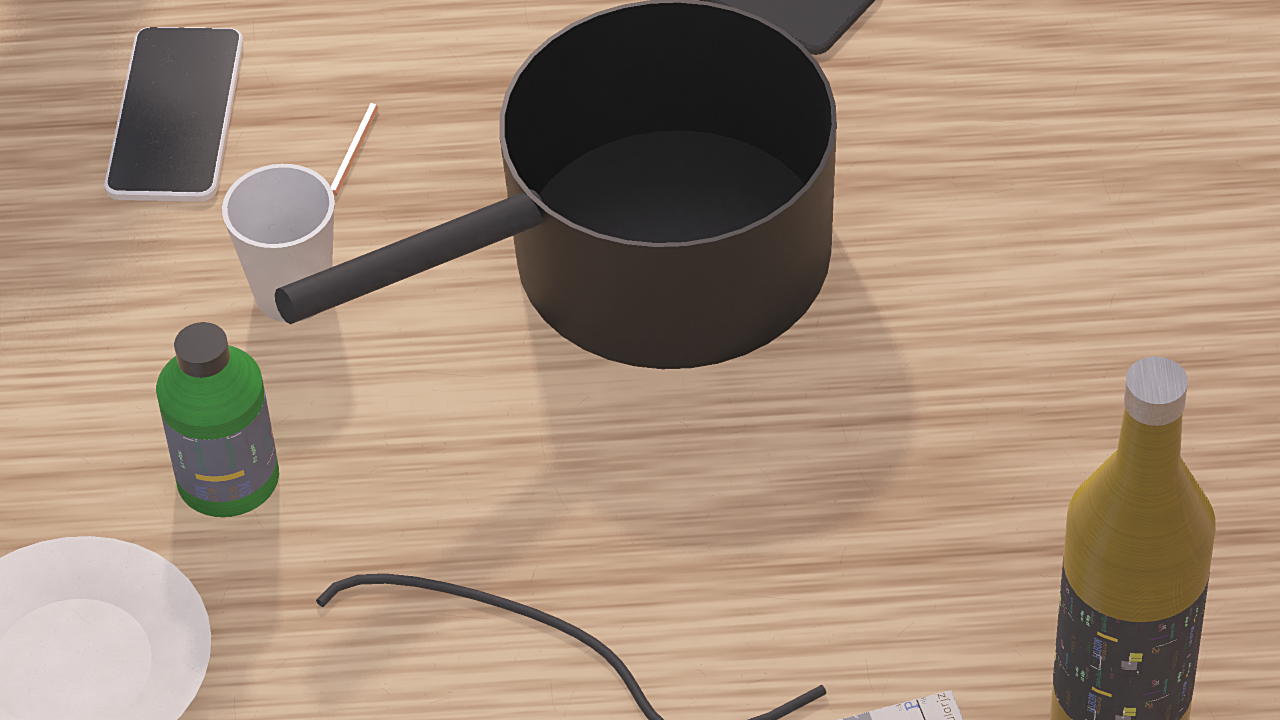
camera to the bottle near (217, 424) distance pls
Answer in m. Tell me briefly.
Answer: The bottle near (217, 424) sits about 2.09 m away.
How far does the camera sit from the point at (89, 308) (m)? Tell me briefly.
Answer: It's about 2.26 m away.
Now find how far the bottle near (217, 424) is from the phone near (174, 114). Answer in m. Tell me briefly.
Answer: ~0.33 m
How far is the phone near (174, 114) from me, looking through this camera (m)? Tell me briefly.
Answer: Its depth is about 2.35 m.
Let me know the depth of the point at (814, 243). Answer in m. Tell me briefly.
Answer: Estimated at 2.19 m.
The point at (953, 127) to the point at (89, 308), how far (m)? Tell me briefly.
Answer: It comes to 0.55 m.
